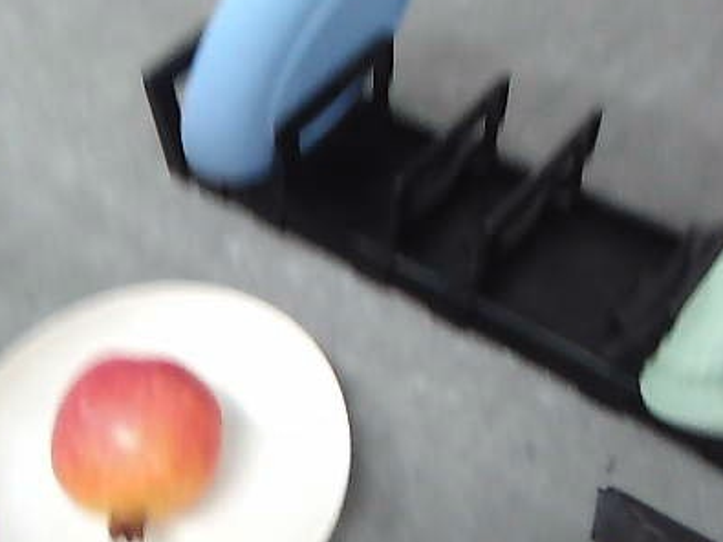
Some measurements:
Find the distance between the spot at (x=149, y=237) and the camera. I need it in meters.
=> about 0.518 m
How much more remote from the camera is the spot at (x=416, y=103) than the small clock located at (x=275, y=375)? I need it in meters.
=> small clock not visible
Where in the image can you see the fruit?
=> (x=136, y=438)
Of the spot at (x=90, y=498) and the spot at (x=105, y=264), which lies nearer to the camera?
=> the spot at (x=90, y=498)
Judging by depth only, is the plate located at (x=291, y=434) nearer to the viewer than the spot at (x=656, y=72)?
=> yes
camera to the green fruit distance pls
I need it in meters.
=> not in this picture
